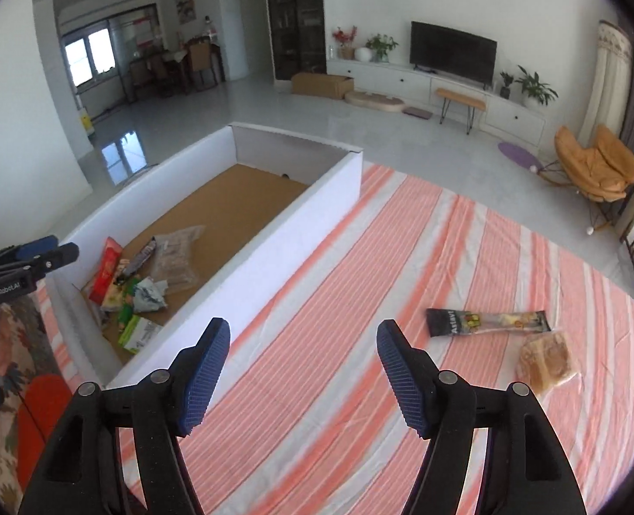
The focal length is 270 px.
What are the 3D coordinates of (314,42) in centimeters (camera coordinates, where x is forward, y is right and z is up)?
(233.3, 1.9, 243.6)

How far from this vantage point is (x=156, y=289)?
32.5 centimetres

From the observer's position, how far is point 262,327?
0.304m

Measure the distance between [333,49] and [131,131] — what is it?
253.3 centimetres

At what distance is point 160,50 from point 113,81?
1.063 m

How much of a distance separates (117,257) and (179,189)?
186 mm

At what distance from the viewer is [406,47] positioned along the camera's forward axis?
78.28 inches

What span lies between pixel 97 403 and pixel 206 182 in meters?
0.532

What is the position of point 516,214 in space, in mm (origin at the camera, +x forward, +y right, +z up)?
(1274, 1202, 247)

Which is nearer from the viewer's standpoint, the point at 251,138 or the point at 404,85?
the point at 251,138

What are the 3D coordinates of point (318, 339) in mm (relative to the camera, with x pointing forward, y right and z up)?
(294, 2, -93)

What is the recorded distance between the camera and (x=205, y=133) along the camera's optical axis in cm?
202.6

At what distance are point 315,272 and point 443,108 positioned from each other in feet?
8.278

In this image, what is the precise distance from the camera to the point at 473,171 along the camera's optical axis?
5.077 feet

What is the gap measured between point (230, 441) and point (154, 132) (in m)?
2.954

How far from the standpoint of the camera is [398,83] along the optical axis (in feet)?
7.194

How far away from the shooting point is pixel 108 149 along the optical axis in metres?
2.103

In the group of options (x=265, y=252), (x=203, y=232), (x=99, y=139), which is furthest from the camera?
(x=99, y=139)

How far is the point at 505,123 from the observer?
1.809 metres

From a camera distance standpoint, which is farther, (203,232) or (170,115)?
(170,115)

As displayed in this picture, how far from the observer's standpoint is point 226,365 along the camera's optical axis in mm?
270

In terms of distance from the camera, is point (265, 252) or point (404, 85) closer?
point (265, 252)

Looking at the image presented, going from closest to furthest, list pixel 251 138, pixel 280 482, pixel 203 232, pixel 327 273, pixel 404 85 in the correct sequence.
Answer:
1. pixel 280 482
2. pixel 327 273
3. pixel 203 232
4. pixel 251 138
5. pixel 404 85
